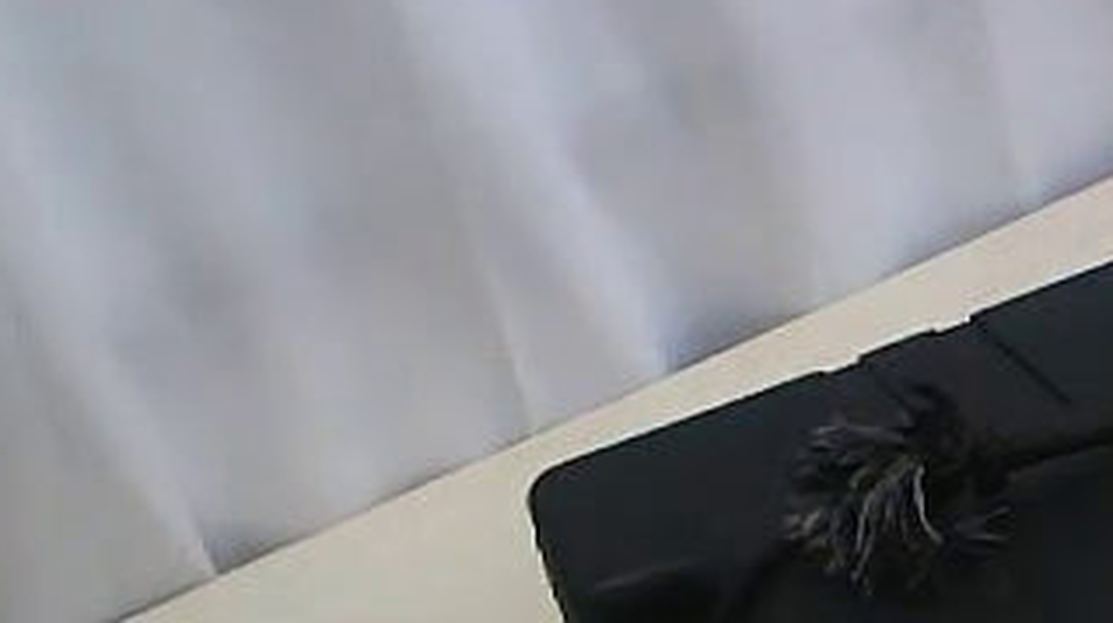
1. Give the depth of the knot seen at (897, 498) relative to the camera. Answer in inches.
16.9 inches
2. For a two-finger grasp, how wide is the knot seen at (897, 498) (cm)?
5.9 centimeters
